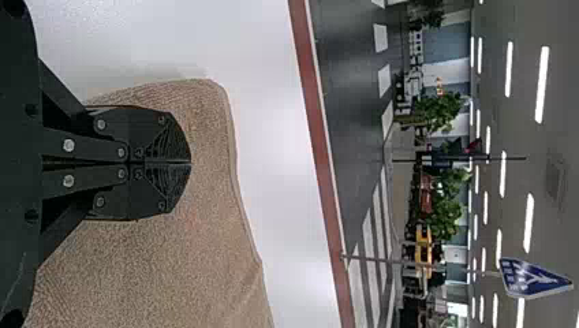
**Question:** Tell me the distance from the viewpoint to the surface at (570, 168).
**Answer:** 404.6 cm

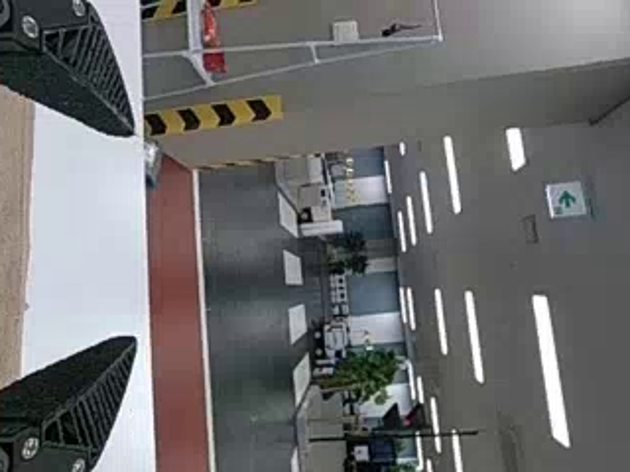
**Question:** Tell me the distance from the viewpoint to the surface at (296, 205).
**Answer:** 867.9 cm

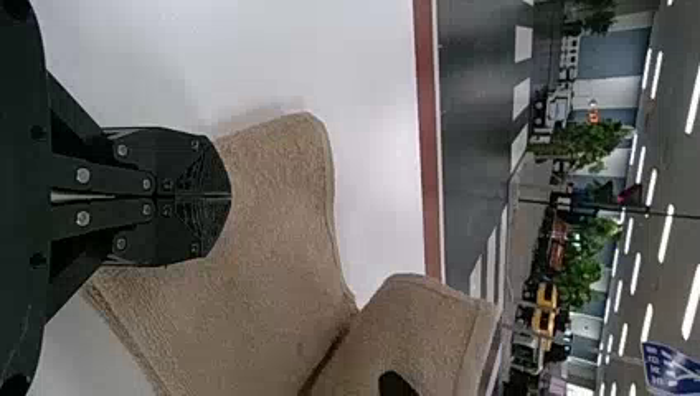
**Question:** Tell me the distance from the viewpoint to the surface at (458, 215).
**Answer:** 377.3 cm

